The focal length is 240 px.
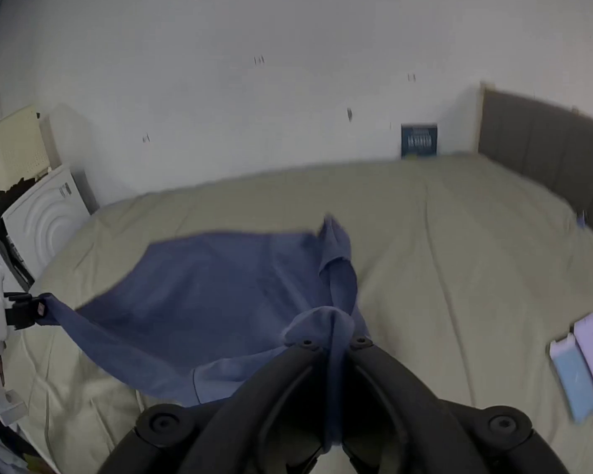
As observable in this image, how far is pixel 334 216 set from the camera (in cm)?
56.9

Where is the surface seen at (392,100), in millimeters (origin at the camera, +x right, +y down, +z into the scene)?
(379, -567, 816)

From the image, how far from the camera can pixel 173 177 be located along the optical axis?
109.3cm

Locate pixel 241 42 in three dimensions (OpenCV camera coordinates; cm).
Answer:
(-25.4, -76.3, 72.8)

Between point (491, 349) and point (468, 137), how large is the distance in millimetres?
1037

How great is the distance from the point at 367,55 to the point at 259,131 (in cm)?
54.8

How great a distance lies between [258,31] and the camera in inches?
27.49

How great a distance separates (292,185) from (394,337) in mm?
585

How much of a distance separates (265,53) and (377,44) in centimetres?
44.6

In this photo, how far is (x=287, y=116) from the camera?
0.900m

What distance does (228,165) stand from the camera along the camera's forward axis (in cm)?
104.1

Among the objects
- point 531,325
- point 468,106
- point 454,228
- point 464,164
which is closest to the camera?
point 531,325

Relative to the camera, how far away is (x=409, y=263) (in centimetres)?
39.5

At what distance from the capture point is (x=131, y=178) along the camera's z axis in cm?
110.9

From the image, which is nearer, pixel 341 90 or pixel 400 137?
pixel 341 90

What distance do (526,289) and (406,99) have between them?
863 mm

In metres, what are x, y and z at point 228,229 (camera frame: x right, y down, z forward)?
(-0.179, -0.019, 0.614)

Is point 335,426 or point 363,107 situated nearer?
point 335,426

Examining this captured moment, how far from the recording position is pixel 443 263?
1.220 feet

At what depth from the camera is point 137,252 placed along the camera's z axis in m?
0.610

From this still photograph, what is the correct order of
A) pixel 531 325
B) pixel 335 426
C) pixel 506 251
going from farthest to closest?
pixel 506 251, pixel 531 325, pixel 335 426

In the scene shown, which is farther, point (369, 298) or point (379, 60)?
point (379, 60)

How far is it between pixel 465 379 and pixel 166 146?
1311 mm
